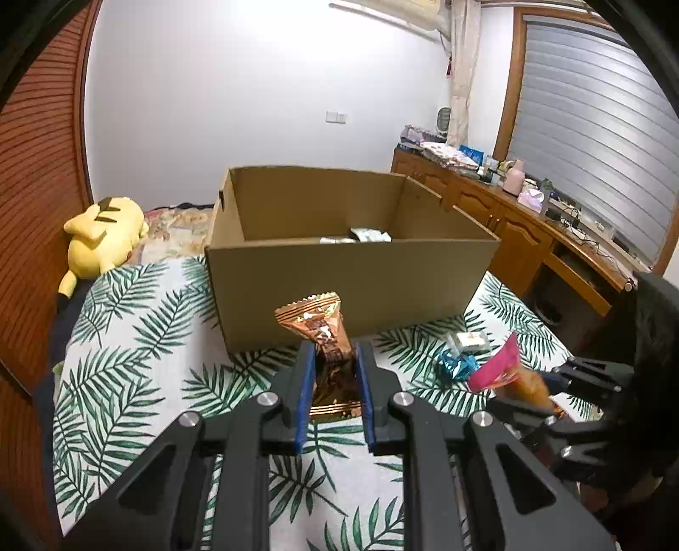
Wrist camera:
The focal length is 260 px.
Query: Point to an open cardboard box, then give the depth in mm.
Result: x=352, y=288, 231 mm
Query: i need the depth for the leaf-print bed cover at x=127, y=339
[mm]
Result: 219 mm
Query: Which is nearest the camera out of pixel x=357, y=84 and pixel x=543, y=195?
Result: Pixel x=543, y=195
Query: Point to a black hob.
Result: Not in this picture
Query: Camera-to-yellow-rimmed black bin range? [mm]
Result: Not in this picture
